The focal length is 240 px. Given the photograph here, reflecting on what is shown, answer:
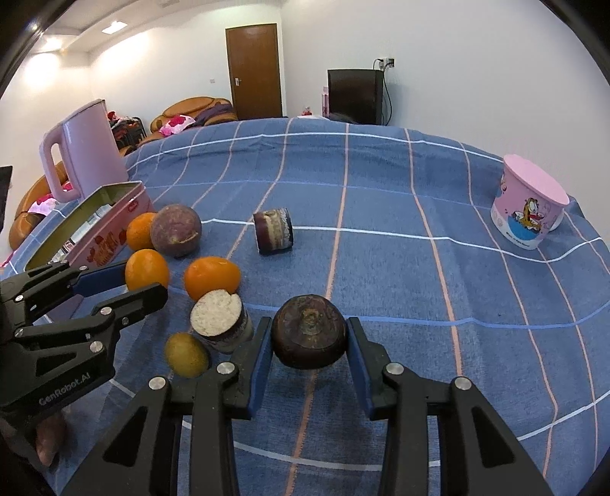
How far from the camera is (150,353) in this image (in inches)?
4.97

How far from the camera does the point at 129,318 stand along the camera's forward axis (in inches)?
3.90

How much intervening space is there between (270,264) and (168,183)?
0.898 feet

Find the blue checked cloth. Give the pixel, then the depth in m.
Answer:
[400, 237], 0.201 m

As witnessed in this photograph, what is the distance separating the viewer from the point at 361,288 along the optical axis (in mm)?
162

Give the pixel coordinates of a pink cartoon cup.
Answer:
(528, 208)

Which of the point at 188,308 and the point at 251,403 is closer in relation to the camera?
the point at 251,403

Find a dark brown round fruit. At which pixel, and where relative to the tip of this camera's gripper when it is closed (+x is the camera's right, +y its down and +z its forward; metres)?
(310, 331), offset (0.000, -0.005, -0.024)

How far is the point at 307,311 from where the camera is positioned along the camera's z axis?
0.362ft

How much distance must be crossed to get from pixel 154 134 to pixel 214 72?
4.812 feet

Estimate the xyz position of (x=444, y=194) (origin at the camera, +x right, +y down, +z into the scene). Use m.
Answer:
(0.179, -0.089, 0.259)

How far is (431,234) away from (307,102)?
3.161 metres

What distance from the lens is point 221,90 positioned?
2949mm

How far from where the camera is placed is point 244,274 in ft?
0.584

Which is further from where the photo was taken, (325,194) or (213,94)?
(213,94)

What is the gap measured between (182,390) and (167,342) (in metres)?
0.065

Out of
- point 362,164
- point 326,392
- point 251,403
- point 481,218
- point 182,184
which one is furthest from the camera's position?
point 182,184

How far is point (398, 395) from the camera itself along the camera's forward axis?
0.061 meters

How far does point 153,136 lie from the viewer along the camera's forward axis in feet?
7.977

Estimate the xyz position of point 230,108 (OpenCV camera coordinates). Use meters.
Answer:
(-1.140, -2.280, 2.795)

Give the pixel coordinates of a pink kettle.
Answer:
[82,151]
